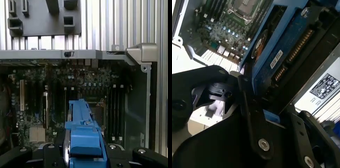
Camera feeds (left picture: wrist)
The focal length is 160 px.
the spot at <167, 144> range from camera:
52.8 centimetres.
the disk at <83, 133> range from camera:
10.5 centimetres.
the motherboard at <57, 96> range from camera:
45.7 centimetres.
the spot at <31, 53> range from camera:
30.0 centimetres.
the spot at <107, 18> range from camera:
48.3 centimetres.
the spot at <27, 37> range from camera:
46.0 centimetres.
camera range to the spot at <0, 98>:
38.9 centimetres.
